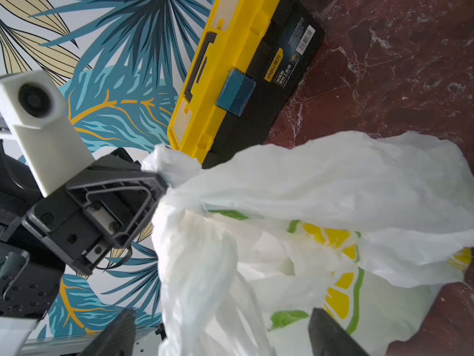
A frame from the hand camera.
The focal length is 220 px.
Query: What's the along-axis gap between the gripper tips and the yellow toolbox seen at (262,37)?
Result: About 380 mm.
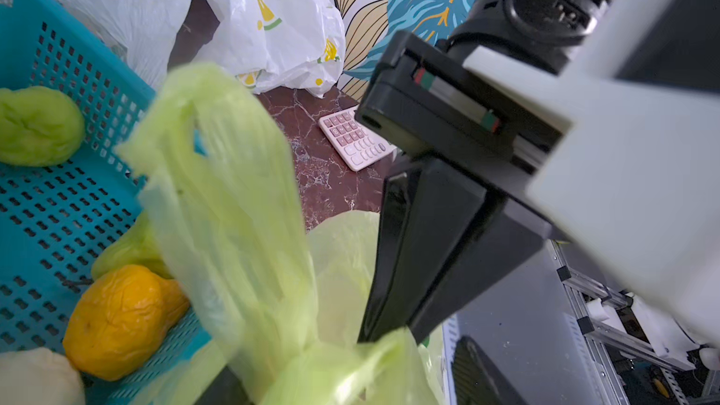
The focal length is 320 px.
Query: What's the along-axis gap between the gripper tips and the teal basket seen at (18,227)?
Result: About 159 mm.
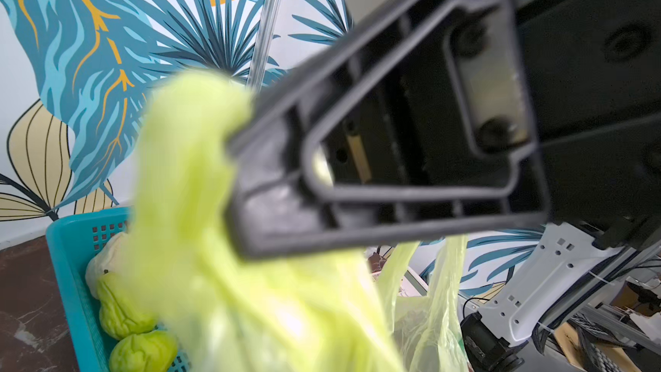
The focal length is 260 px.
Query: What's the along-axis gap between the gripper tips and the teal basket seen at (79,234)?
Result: About 247 mm.
